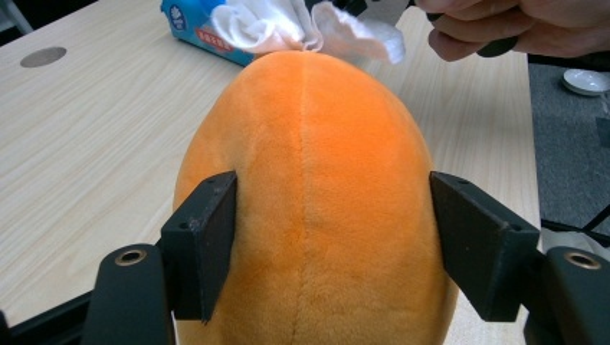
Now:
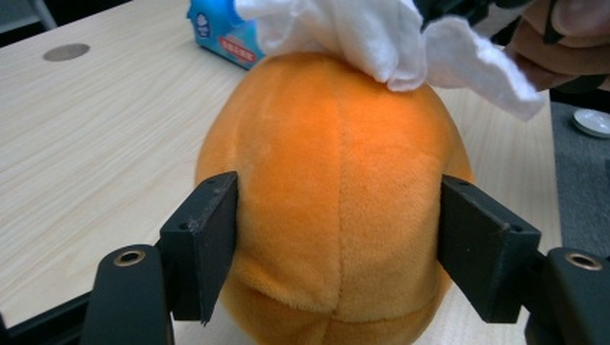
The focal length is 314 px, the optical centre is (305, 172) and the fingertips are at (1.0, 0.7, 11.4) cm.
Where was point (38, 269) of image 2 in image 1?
[39, 272]
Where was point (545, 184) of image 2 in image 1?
[523, 148]
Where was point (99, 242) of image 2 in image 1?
[96, 242]
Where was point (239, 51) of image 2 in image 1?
[216, 40]
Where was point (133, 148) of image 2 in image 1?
[120, 148]
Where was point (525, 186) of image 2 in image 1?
[504, 150]
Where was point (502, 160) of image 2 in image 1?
[482, 127]
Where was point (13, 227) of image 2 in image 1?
[11, 235]
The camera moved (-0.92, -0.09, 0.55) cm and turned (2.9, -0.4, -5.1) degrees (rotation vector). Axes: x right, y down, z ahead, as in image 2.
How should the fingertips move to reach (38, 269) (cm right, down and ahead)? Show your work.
In image 1: (39, 272)
Lens distortion: small
With the camera's turn undone = (39, 272) rotated by (-2.9, 0.4, 5.1) degrees = (30, 265)
Parallax in x = 30 - 38 = -8 px, too small to triangulate
Estimated depth ≈ 17.7 cm
Right of the camera ≈ -15.2 cm
Down from the camera ≈ 5.5 cm
From the fingertips = (right, down, depth) - fingertips = (-15.2, 5.5, 17.7) - (1.0, 0.7, 11.4) = (-16.2, 4.8, 6.3) cm
Between the fingers? no
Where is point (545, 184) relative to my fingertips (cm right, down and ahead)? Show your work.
In image 1: (523, 148)
Lens distortion: small, but there's too little parallax to triangulate reliably
Estimated depth ≈ 22.1 cm
Right of the camera ≈ 17.2 cm
Down from the camera ≈ 0.8 cm
From the fingertips = (right, down, depth) - fingertips = (17.2, 0.8, 22.1) - (1.0, 0.7, 11.4) = (16.2, 0.1, 10.7) cm
Between the fingers? no
